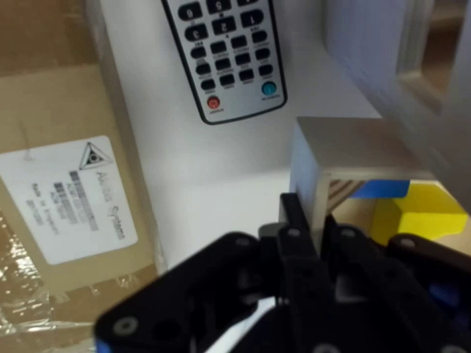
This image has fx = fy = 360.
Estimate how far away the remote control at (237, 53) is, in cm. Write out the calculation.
Real span: about 5.3 cm
Edge pixels: (182, 63), (279, 46)
Span in pixels = sqrt((279 - 182)^2 + (63 - 46)^2) = 98 px
Depth = focal length * real span / span in pixels = 360 * 5.3 / 98 = 19.5 cm
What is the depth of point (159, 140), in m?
0.234
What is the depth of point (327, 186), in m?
0.130
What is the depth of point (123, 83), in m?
0.207
